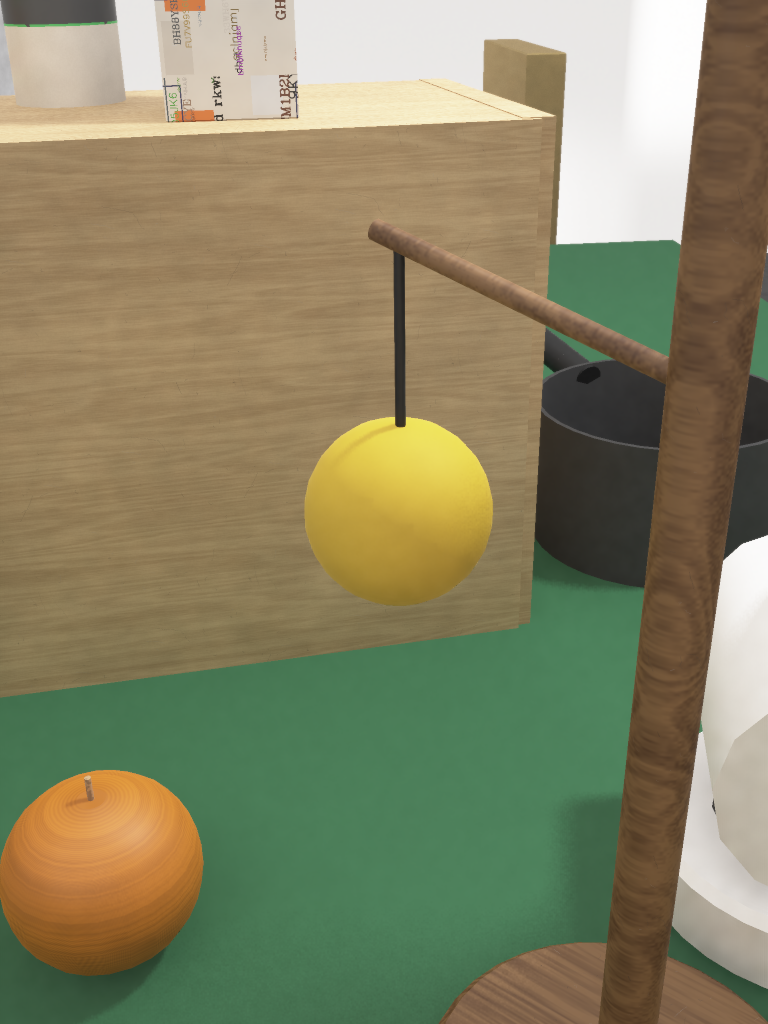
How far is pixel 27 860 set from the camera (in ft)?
1.316

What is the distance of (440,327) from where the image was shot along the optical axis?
0.555 metres

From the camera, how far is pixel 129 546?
57.1 centimetres

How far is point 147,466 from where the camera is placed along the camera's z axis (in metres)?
0.554

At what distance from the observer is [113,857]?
0.398m

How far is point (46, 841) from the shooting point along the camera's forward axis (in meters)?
0.402

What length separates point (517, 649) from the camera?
2.059 ft

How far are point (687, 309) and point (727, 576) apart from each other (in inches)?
9.42

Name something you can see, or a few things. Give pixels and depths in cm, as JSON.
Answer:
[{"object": "ball", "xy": [398, 511], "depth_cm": 30.2}]

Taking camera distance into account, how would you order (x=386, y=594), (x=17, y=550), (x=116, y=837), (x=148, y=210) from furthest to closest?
1. (x=17, y=550)
2. (x=148, y=210)
3. (x=116, y=837)
4. (x=386, y=594)

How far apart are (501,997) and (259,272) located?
33.2cm

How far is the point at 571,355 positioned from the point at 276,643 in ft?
1.057

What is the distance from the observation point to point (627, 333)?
45.42 inches

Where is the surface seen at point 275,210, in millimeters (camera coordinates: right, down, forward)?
(-51, -141, 512)

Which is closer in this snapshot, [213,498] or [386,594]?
[386,594]

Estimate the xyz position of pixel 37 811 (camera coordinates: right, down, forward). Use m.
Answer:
(-0.131, 0.113, 0.416)

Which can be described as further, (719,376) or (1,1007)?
(1,1007)

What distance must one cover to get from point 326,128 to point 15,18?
0.202 metres
